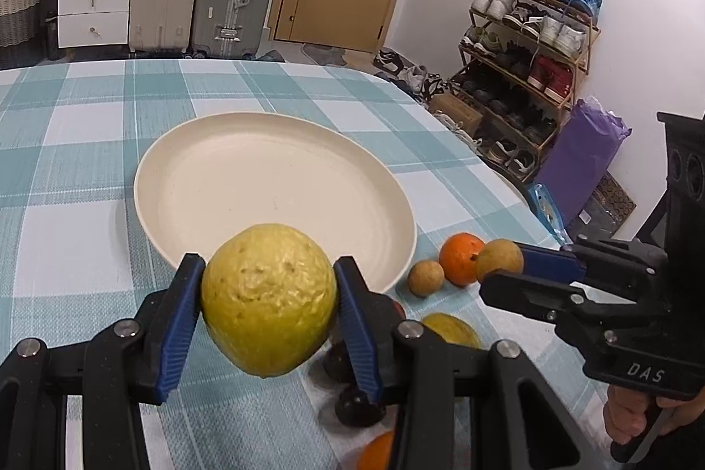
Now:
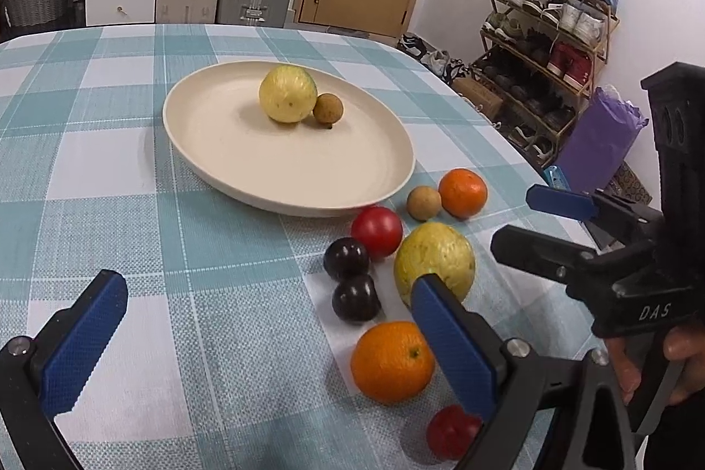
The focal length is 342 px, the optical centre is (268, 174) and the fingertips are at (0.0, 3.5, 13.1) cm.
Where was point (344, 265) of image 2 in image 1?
[347, 369]
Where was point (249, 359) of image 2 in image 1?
out of view
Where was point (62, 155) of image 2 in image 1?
[26, 237]
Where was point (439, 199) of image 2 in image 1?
[441, 272]
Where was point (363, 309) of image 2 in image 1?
[369, 416]
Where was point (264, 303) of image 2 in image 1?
[263, 415]
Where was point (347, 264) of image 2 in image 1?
[351, 367]
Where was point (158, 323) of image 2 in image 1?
[154, 446]
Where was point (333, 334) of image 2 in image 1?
[337, 440]
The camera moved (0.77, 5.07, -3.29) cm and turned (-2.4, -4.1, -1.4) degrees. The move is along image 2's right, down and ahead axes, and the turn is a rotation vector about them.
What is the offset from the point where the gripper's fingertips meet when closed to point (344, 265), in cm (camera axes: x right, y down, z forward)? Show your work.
In image 1: (347, 369)
Lens distortion: too large to triangulate
Depth ≈ 20.3 cm
Right of the camera ≈ 4.7 cm
Down from the camera ≈ 5.6 cm
Offset = (right, down, depth) - fingertips = (4.7, 5.6, 20.3) - (0.0, 3.5, 13.1) = (4.7, 2.1, 7.2) cm
Between the fingers? no
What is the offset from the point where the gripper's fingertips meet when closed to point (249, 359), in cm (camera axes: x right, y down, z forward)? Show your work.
In image 1: out of view, so can't triangulate
Depth ≈ 16.6 cm
Right of the camera ≈ -1.0 cm
Down from the camera ≈ 10.1 cm
Offset = (right, down, depth) - fingertips = (-1.0, 10.1, 16.6) - (0.0, 3.5, 13.1) = (-1.0, 6.6, 3.5) cm
Between the fingers? no
